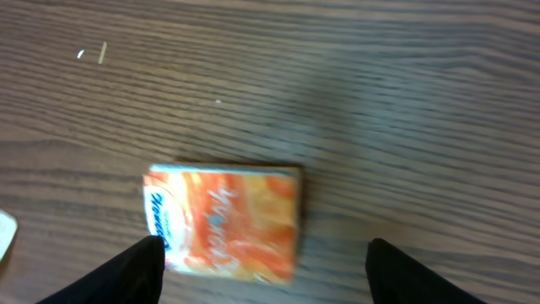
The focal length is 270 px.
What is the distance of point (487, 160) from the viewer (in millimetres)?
127

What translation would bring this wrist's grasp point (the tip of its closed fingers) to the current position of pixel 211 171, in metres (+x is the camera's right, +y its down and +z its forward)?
(-0.026, -0.025, 0.035)

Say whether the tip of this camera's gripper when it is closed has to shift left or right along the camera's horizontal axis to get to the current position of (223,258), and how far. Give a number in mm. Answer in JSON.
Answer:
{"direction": "left", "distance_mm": 21}

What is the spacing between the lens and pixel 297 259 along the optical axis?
0.148 metres

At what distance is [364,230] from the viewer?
140 millimetres

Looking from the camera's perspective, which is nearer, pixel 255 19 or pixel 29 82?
pixel 255 19

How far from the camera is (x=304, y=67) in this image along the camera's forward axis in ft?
0.463

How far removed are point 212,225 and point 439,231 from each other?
111mm

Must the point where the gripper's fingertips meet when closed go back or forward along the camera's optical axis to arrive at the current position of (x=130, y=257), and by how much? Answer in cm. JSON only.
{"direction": "back", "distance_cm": 2.1}

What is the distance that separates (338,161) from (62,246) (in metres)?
0.186

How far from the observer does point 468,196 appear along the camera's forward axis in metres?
0.130

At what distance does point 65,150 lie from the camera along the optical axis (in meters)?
0.174

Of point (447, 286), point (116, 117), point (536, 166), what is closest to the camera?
point (447, 286)

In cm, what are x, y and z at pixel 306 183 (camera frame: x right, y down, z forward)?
(2.1, 1.7, 14.4)

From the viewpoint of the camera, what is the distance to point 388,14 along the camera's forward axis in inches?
5.18

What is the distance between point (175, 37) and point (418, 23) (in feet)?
0.415

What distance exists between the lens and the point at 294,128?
0.473ft

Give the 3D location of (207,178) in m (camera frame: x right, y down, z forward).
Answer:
(-0.028, 0.013, 0.129)

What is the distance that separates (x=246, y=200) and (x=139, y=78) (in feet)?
0.323

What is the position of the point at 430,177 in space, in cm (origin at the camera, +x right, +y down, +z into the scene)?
(8.0, 1.3, 13.3)

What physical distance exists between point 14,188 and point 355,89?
0.227m

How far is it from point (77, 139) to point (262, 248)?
13.6cm

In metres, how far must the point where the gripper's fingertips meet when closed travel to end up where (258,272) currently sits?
0.042

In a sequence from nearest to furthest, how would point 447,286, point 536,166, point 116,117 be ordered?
1. point 447,286
2. point 536,166
3. point 116,117

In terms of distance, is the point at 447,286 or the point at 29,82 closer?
the point at 447,286

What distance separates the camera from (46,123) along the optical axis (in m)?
0.175

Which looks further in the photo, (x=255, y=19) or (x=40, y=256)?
(x=40, y=256)
